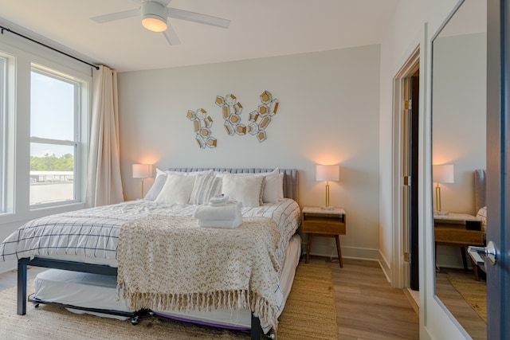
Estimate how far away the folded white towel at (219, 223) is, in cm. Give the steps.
Edge pixels: (198, 225), (241, 223)
True size ≈ 31.2 cm
Size in the image = √((241 - 198)² + (225 - 223)²) = 43 px
Focal length ≈ 250 px
Distance from the camera = focal length · true size / size in the image = 250 · 31.2 / 43 = 181.4 cm
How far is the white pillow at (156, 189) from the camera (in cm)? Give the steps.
Edge pixels: (165, 174), (148, 200)
True size ≈ 42.4 cm
Size in the image = √((165 - 148)² + (200 - 174)²) = 31 px
Distance from the camera = focal length · true size / size in the image = 250 · 42.4 / 31 = 341.9 cm
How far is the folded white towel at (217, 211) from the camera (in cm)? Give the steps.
Edge pixels: (194, 214), (240, 210)
True size ≈ 33.7 cm
Size in the image = √((240 - 194)² + (214 - 210)²) = 46 px
Distance from the camera = focal length · true size / size in the image = 250 · 33.7 / 46 = 183.2 cm
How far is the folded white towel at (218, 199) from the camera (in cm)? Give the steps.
Edge pixels: (208, 203), (228, 198)
True size ≈ 15.8 cm
Size in the image = √((228 - 208)² + (203 - 198)²) = 21 px
Distance from the camera = focal length · true size / size in the image = 250 · 15.8 / 21 = 188.1 cm
